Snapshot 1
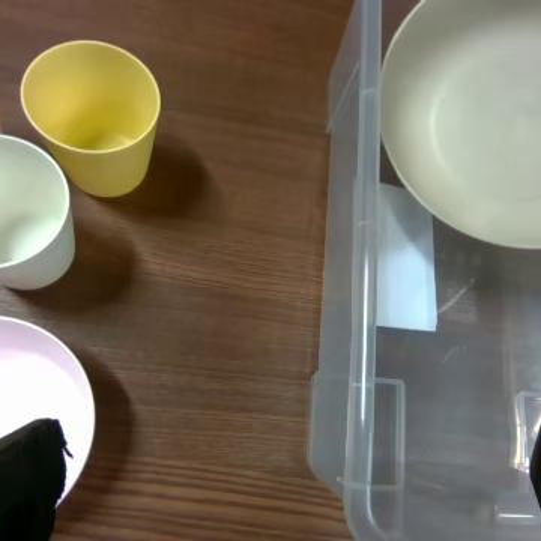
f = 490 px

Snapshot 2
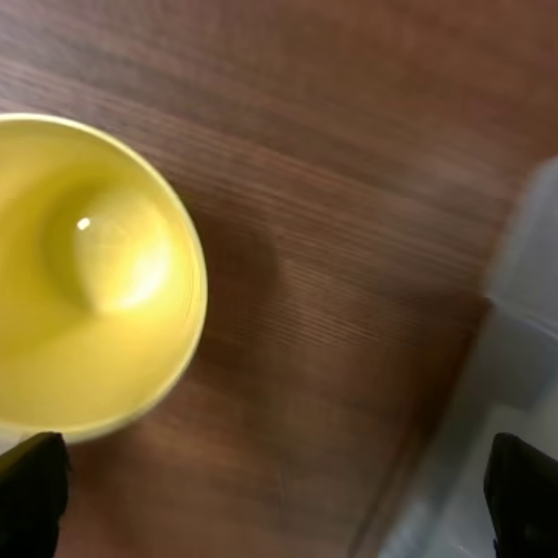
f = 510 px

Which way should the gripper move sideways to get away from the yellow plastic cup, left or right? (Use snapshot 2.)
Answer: right
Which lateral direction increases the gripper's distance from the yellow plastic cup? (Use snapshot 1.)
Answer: right
